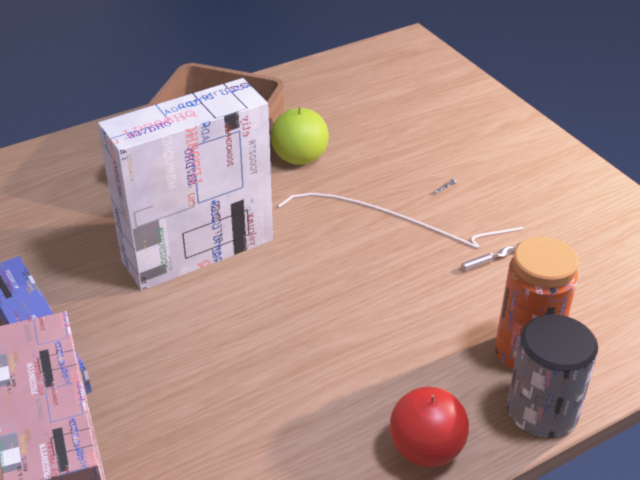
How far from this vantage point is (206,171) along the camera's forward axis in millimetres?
1088

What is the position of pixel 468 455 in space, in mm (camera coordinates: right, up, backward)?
(147, -214, -967)

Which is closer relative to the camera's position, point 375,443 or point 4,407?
point 4,407

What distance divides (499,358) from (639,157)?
1.88m

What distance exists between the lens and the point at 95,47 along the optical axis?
3.21 meters

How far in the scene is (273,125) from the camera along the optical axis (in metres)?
1.31

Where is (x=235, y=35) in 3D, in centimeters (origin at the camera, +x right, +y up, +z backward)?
(-28.4, 68.7, -327.1)

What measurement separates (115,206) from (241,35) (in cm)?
225.8

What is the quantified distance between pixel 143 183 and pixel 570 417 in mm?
506

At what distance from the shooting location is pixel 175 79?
54.16 inches

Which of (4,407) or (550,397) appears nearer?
(4,407)

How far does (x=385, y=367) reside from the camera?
105.4 cm

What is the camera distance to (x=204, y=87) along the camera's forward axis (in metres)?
1.42

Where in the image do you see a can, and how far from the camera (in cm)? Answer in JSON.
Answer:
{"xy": [551, 375], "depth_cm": 91.9}

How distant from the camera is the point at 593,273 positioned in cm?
116.8

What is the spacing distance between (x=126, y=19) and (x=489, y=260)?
247.2 centimetres

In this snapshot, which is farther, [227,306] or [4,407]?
[227,306]

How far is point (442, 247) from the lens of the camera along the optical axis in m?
1.20

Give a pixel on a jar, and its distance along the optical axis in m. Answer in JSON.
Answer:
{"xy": [535, 289], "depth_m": 0.966}
